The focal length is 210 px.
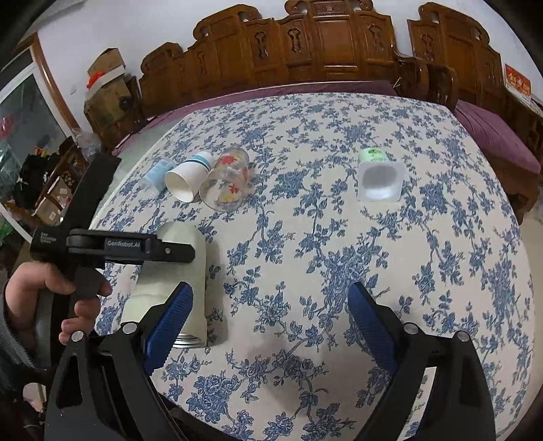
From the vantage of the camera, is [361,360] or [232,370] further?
[232,370]

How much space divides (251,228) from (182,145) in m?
0.426

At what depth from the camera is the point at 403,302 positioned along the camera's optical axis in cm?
17.6

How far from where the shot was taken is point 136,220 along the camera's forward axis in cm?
37.6

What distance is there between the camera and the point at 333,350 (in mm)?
170

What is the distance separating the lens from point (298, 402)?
0.144 metres

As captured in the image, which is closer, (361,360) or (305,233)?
(361,360)

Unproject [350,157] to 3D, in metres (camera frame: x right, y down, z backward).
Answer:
(0.138, -0.124, -0.328)

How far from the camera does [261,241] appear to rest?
0.268 meters

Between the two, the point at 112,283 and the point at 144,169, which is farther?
the point at 144,169

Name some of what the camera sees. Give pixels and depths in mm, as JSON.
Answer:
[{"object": "worktop", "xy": [339, 237], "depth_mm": 243}]

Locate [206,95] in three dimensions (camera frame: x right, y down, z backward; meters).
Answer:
(-0.485, -1.019, -1.311)

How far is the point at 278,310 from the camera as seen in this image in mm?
209

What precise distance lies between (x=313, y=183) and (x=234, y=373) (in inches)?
10.88

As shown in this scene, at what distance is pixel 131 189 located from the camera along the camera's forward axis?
476 millimetres

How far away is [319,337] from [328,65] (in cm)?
132.0

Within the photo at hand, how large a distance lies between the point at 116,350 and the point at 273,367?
161 millimetres

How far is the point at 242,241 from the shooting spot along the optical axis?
27.6 centimetres
